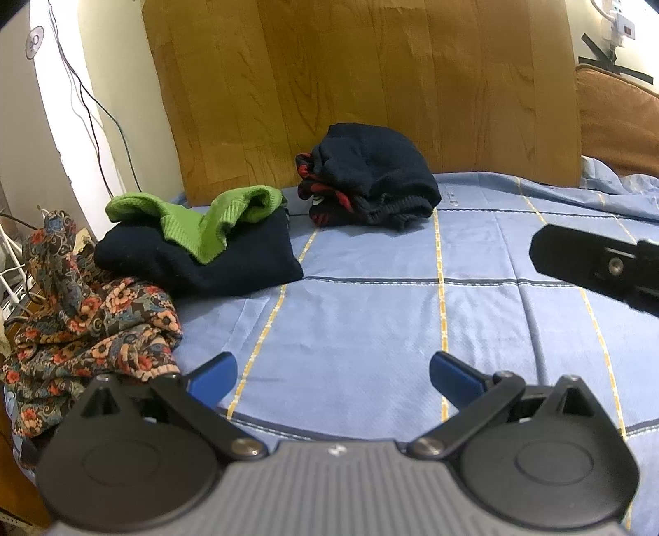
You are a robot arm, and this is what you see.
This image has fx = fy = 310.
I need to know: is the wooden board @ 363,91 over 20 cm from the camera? yep
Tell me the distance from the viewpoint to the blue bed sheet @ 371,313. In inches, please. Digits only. 10.5
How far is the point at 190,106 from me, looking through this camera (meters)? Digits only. 0.462
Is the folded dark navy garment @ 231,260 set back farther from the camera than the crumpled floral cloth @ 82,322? yep
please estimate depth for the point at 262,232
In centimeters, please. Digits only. 32.1
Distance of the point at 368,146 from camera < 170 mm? nope
